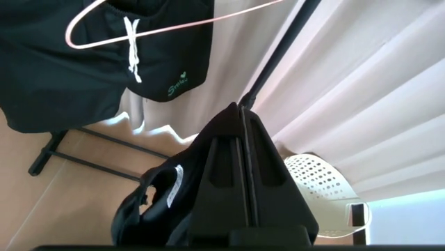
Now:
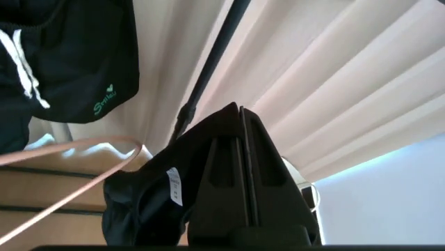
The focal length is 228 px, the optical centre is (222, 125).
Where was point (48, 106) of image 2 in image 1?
[140, 81]
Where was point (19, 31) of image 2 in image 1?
[137, 19]
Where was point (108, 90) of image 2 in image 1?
[181, 76]
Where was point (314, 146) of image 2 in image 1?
[373, 160]
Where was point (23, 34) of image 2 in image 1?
[139, 22]
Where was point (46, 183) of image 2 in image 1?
[119, 151]
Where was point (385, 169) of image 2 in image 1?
out of view
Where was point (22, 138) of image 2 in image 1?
[115, 106]
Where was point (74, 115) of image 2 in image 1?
[153, 93]
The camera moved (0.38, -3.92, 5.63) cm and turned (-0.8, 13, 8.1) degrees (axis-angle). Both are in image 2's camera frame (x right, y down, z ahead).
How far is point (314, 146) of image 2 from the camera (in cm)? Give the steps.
Same point in image 1: (373, 160)
Lens distortion: small
Corrected for the turn = (373, 160) rotated by (0.8, -13, -8.1) degrees = (310, 137)
Disparity in y = 137 - 146 = -9 px, too small to triangulate
Depth ≈ 109.6 cm
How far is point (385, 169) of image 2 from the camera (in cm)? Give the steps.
Same point in image 1: out of view, so can't triangulate
Depth ≈ 111.1 cm
